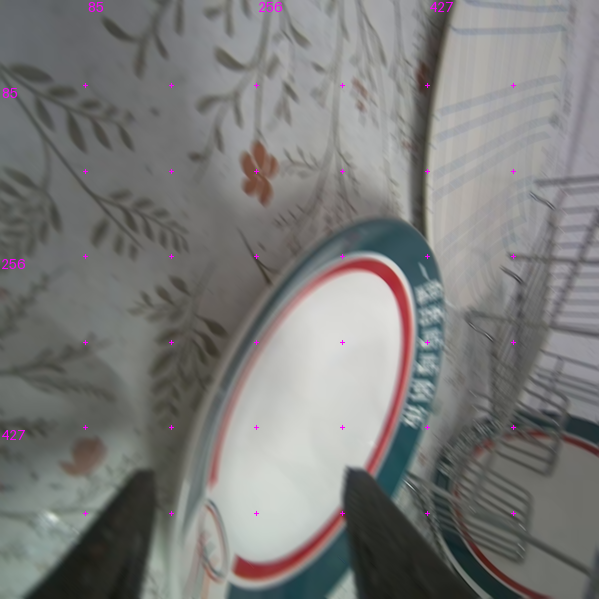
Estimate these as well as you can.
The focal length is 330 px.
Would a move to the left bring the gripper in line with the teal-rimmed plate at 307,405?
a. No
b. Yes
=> a
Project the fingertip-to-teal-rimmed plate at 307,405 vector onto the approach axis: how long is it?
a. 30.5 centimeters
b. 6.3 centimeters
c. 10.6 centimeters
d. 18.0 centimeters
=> b
